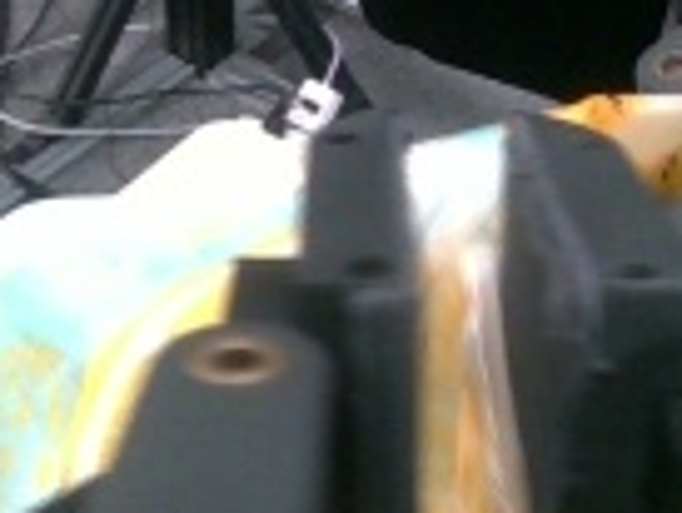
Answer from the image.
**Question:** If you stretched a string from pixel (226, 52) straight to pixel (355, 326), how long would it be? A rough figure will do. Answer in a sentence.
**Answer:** The distance is about 1694 mm.

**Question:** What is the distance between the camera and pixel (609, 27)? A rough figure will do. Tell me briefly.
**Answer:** Somewhere near 1512 mm.

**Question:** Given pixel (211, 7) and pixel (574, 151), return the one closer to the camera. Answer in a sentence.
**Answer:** Pretty sure it's pixel (574, 151).

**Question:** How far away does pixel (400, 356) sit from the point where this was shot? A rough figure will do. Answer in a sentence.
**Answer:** The camera is 86 mm from pixel (400, 356).

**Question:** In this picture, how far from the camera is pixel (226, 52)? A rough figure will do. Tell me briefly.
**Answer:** Somewhere near 1738 mm.

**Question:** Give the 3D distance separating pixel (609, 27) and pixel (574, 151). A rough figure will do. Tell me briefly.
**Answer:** About 1482 mm.

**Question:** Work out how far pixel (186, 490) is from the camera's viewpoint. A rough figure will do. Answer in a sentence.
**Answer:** I'd say 67 mm.

